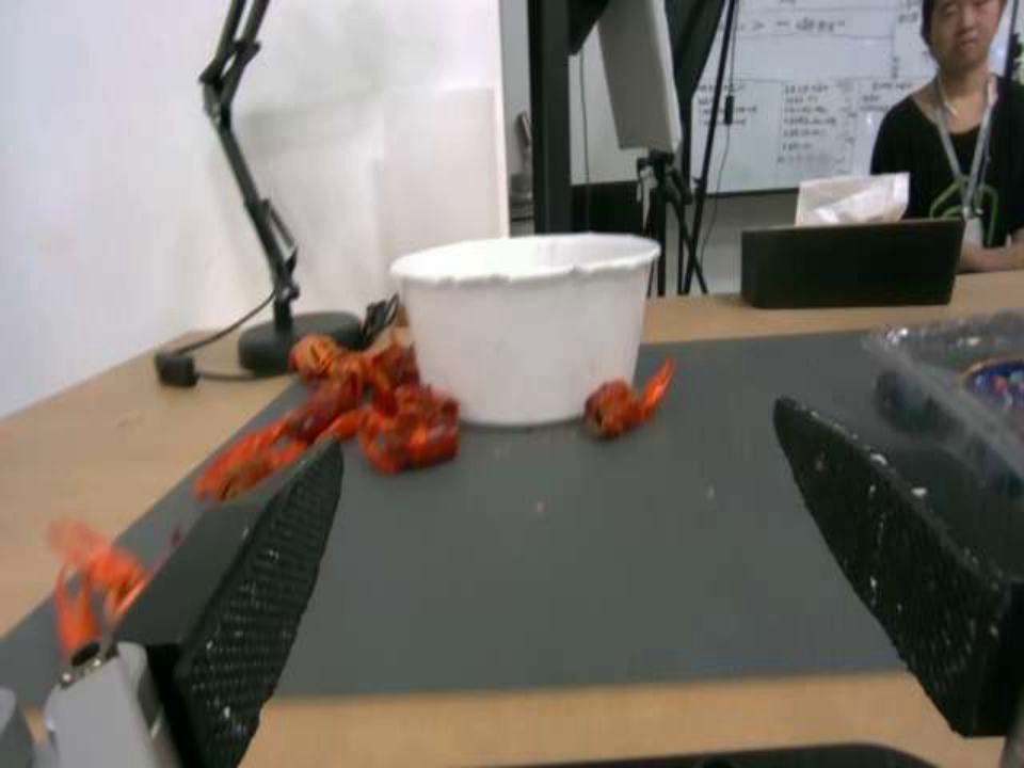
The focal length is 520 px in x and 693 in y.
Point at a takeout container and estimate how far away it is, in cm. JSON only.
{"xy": [524, 323], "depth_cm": 35.7}
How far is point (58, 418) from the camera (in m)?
0.493
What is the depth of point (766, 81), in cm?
232.3
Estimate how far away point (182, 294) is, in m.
0.767
